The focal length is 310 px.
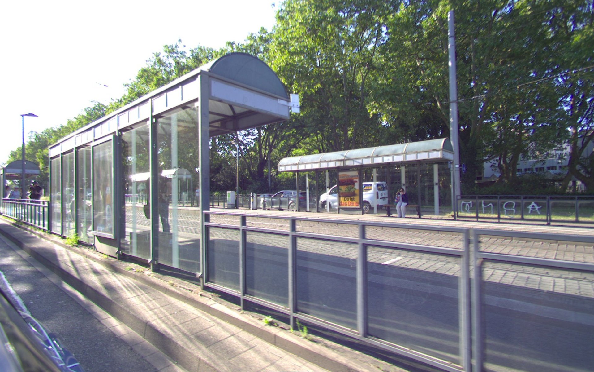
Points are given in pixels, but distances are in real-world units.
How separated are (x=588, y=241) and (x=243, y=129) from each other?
8.94m

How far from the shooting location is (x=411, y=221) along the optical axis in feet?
38.0

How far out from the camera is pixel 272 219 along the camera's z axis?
15.3 m

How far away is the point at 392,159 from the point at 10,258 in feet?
39.6

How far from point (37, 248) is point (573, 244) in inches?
529

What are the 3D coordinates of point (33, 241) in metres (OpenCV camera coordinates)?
(-7.21, 1.52, 8.60)

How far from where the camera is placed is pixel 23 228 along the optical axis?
11.5m

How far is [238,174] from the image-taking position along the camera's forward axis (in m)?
41.9

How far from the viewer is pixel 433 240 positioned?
30.4ft

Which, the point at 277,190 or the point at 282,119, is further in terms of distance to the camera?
the point at 277,190

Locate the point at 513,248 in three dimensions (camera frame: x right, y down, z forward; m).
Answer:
(5.53, 1.54, 7.73)

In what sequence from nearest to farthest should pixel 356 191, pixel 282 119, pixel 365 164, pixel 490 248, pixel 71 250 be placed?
pixel 282 119
pixel 71 250
pixel 490 248
pixel 365 164
pixel 356 191

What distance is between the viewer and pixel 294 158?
16.5 m

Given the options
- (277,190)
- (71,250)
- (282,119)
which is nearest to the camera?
(282,119)

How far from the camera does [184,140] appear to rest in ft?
23.6

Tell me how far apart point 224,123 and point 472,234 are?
8139 millimetres

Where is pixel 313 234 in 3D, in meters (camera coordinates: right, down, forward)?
(0.75, 1.71, 10.89)

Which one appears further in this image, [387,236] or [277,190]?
[277,190]

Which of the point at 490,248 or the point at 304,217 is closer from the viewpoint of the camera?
the point at 490,248

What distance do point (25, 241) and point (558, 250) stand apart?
1394cm

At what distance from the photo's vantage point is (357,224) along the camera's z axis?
12110 mm

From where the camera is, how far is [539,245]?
803cm

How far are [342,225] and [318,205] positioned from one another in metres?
6.68
